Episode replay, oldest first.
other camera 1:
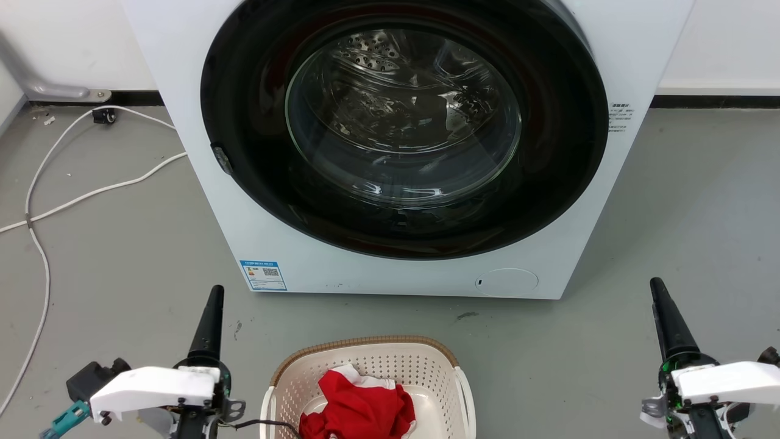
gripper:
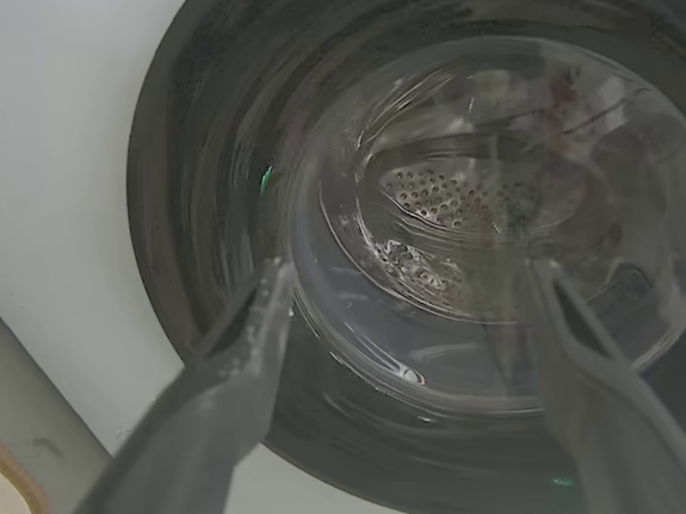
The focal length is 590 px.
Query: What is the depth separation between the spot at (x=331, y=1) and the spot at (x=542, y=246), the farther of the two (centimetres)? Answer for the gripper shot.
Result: That's about 11.6 cm.
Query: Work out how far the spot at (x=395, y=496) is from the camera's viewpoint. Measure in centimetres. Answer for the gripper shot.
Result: 49.7 cm or so.
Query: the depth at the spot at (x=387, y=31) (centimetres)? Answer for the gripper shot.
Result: 33.1 cm.
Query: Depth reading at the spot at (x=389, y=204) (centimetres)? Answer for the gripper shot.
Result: The spot at (x=389, y=204) sits about 45.6 cm away.
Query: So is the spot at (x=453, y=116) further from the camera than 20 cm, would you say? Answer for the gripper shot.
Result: yes
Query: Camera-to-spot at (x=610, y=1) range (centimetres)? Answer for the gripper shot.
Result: Approximately 28.8 cm.
